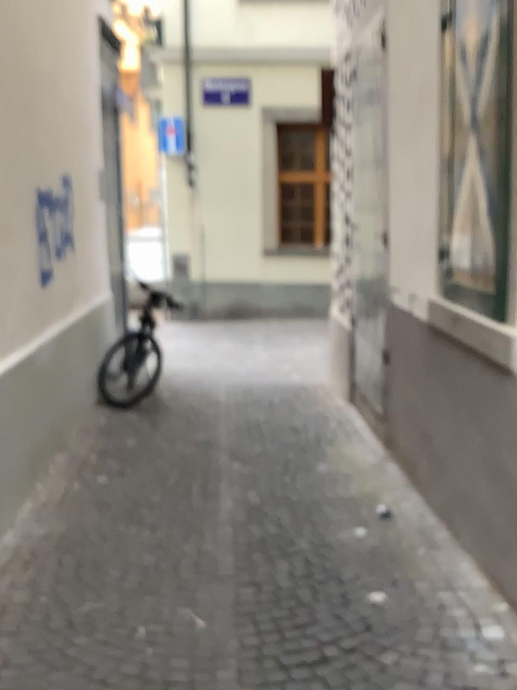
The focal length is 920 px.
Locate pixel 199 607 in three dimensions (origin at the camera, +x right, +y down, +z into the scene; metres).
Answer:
(-0.23, 1.01, 3.52)

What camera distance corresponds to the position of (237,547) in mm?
4148

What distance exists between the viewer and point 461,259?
4.09 meters

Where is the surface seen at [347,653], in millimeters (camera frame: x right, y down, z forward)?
(306, 1062, 3094)

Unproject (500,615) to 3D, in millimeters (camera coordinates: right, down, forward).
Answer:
(893, 999, 3302)

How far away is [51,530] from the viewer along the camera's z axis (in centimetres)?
428

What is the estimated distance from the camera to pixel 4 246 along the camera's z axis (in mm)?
4666

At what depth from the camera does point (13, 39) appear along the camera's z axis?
16.3ft

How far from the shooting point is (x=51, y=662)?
3.03 metres

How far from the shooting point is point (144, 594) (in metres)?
3.63

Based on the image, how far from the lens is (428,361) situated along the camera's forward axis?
4618 mm

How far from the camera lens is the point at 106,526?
173 inches
